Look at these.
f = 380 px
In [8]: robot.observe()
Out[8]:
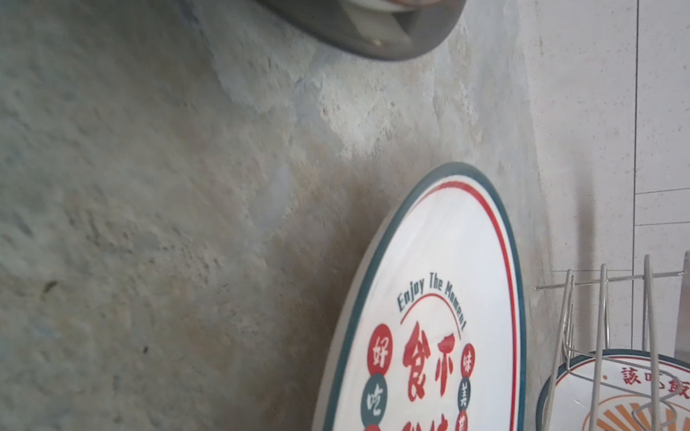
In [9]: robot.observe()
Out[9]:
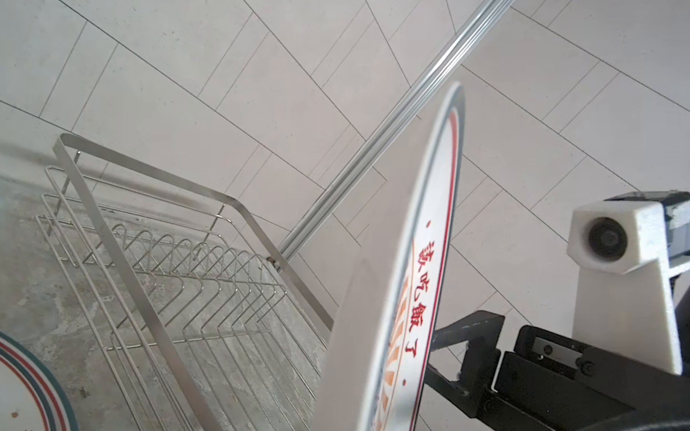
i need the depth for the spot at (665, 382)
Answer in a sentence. It's about 18.1 centimetres away.
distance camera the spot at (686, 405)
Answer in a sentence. The camera is 15.9 centimetres from the spot at (686, 405).
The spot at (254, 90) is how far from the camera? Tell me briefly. Maybe 61.6 centimetres.
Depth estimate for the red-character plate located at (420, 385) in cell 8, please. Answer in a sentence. The camera is 15.9 centimetres from the red-character plate located at (420, 385) in cell 8.
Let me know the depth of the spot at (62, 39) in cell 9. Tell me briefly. Roughly 41.4 centimetres from the viewpoint.
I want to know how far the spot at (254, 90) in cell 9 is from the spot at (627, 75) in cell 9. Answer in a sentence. It's about 63.4 centimetres.
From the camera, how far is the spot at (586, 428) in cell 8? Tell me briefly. Estimated at 30.4 centimetres.
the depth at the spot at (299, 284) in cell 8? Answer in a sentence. I'd say 10.9 centimetres.
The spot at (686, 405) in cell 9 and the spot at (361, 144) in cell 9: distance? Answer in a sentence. I get 75.9 centimetres.
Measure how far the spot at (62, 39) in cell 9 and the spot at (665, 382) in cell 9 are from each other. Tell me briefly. Approximately 56.8 centimetres.
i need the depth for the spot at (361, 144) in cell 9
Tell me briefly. Depth: 88.1 centimetres.
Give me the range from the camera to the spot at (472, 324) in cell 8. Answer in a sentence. It's roughly 20.1 centimetres from the lens.
